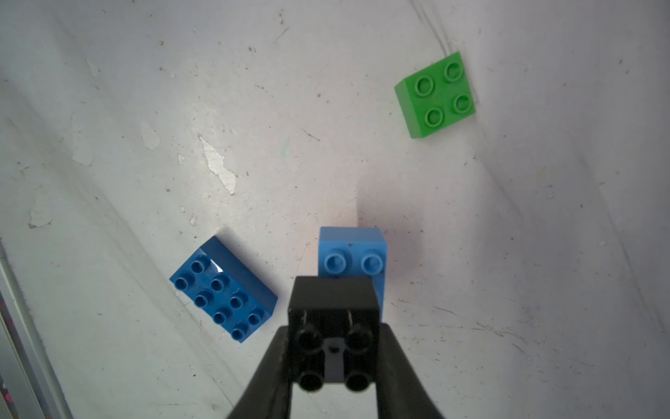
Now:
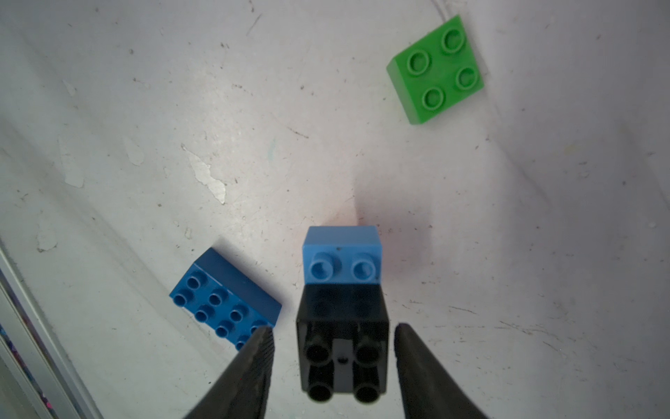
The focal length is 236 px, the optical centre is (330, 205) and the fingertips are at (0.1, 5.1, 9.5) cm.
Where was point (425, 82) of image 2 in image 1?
[428, 103]
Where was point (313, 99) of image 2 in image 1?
[328, 106]
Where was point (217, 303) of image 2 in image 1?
[219, 289]
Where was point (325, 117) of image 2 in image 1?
[336, 124]
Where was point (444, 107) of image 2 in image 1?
[442, 126]
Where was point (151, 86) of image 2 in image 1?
[177, 77]
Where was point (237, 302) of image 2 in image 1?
[237, 290]
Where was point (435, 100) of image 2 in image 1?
[435, 118]
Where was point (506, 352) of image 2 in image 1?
[480, 352]
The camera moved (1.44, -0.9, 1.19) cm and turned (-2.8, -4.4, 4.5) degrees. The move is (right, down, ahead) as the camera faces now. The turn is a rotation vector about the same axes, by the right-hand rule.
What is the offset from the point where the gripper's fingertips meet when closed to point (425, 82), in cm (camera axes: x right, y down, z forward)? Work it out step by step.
Match in image 1: (428, 103)
Lens distortion: small
Without the rotation = (428, 103) rotated by (2.8, 4.4, -4.5) degrees = (443, 76)
Shift in x = 443 - 425 = 18 px
Pixels from centre = 443 - 330 = 113 px
Depth = (focal length * move right - pixels from centre * move ahead) / shift = (236 * 1.44 - 113 * 1.19) / 18 = (339.84 - 134.47) / 18 = 205.37 / 18 = 11.4 cm
Right of the camera ~ 4.6 cm
Down from the camera ~ -5.5 cm
From the fingertips = (right, down, depth) - fingertips = (4.6, -5.5, 11.4) - (0.1, 5.1, 9.5) = (4.5, -10.6, 1.9) cm
Would the fingertips close on that exact spot? no
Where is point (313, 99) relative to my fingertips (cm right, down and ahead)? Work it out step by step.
Match in image 1: (328, 106)
Lens distortion: small
Without the rotation = (328, 106) rotated by (2.8, 4.4, -4.5) degrees = (338, 92)
Shift in x = 338 - 313 = 25 px
Pixels from centre = 338 - 330 = 8 px
Depth = (focal length * move right - pixels from centre * move ahead) / shift = (236 * 1.44 - 8 * 1.19) / 25 = (339.84 - 9.52) / 25 = 330.32 / 25 = 13.2 cm
Right of the camera ~ -1.0 cm
Down from the camera ~ -5.5 cm
From the fingertips = (right, down, depth) - fingertips = (-1.0, -5.5, 13.2) - (0.1, 5.1, 9.5) = (-1.1, -10.6, 3.7) cm
Would the fingertips close on that exact spot? no
